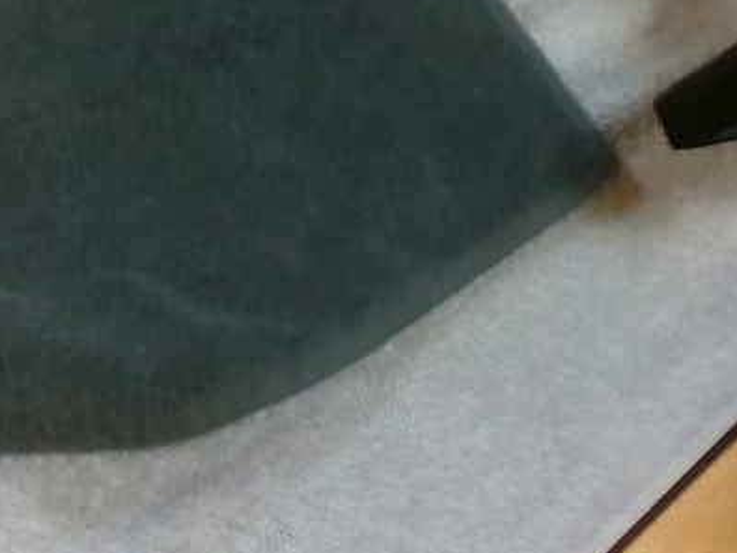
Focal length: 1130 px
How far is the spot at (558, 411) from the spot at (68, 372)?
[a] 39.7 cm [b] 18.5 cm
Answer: b
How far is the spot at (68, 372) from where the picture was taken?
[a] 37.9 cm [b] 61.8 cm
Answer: a
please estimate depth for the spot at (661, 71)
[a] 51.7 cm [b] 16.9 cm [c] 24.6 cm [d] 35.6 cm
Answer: a
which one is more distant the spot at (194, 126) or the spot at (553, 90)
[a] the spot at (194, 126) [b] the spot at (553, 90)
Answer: b
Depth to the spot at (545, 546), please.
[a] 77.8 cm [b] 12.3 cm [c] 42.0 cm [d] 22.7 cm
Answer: c
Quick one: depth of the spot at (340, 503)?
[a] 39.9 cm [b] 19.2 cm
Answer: a
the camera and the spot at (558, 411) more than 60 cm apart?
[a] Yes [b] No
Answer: b
